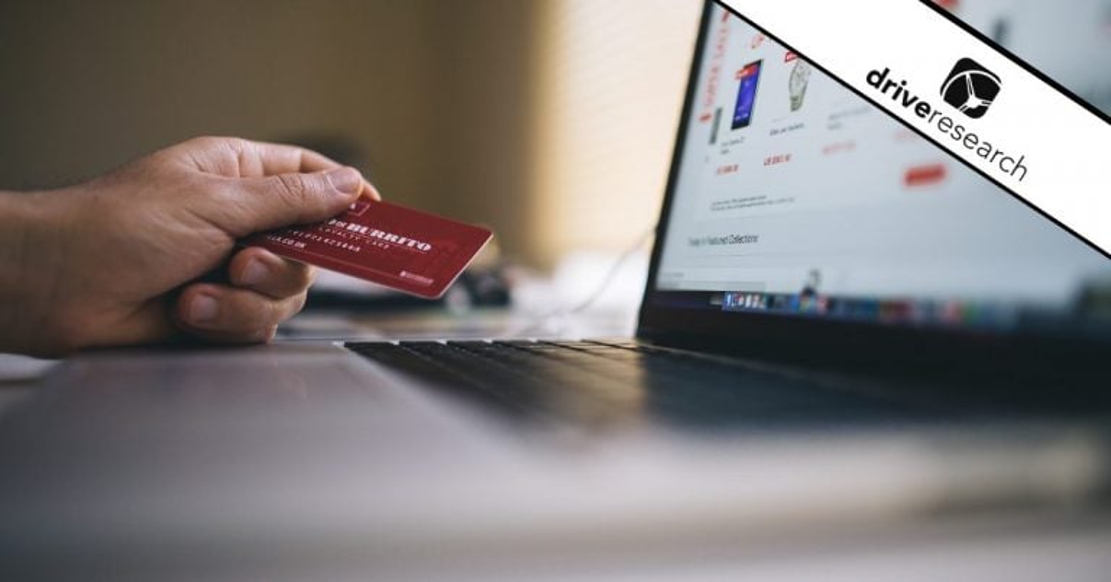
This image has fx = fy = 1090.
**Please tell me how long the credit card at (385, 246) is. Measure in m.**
Maybe 0.078 metres.

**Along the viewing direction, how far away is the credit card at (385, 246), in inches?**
Roughly 14.7 inches.

